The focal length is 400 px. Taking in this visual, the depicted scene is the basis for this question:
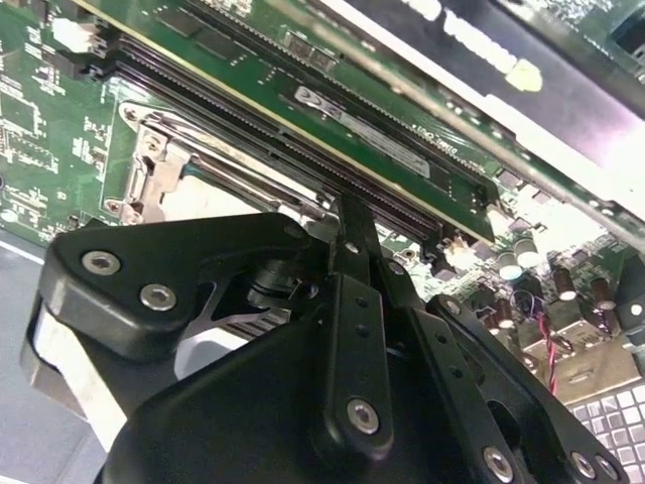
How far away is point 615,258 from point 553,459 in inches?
4.31

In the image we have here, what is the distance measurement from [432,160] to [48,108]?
0.501 feet

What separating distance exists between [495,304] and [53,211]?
0.221 meters

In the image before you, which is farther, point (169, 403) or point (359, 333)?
point (359, 333)

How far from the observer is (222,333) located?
0.822 feet

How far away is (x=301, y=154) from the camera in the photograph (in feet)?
0.498

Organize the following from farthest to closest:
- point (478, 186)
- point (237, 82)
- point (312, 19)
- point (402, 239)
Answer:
1. point (402, 239)
2. point (478, 186)
3. point (237, 82)
4. point (312, 19)

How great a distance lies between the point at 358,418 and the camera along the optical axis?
0.210 ft

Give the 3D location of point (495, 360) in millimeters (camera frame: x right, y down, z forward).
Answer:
(46, 32, 104)

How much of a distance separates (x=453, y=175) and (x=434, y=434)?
0.089 metres

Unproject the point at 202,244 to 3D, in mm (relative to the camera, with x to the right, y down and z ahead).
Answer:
(-27, 1, 92)

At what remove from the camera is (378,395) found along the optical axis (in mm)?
70

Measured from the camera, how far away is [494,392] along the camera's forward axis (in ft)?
0.327

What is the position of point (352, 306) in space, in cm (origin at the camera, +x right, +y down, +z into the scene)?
(0.7, 1.5, 9.0)

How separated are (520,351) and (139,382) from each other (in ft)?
0.559

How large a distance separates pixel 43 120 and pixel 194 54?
0.102 m

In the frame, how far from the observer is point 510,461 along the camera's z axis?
0.067 meters

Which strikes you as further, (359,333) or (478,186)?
(478,186)

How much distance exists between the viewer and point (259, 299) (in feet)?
0.364

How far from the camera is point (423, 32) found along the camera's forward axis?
5.3 cm

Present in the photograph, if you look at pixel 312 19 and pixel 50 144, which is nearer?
pixel 312 19

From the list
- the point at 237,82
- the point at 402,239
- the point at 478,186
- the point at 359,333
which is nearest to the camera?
the point at 359,333

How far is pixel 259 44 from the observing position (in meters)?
0.123
